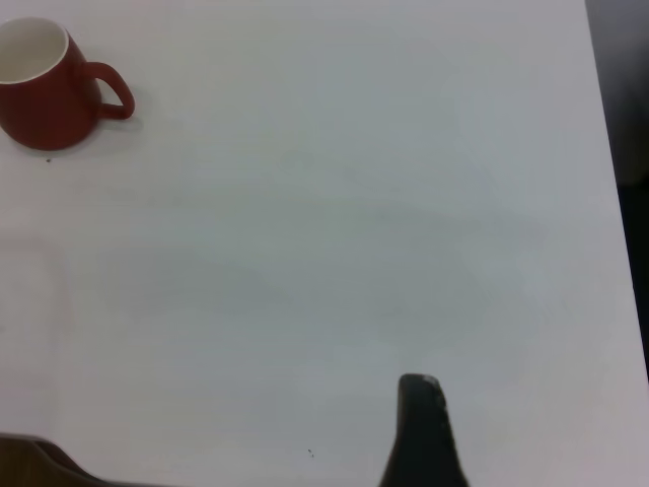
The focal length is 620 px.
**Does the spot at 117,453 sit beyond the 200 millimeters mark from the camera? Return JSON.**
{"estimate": true}

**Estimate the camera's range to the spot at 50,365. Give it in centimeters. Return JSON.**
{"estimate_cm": 47.9}

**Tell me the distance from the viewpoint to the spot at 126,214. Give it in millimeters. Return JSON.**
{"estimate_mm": 545}

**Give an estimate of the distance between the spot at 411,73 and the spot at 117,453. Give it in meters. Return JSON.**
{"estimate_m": 0.443}

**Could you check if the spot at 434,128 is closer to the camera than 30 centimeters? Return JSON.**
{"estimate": false}

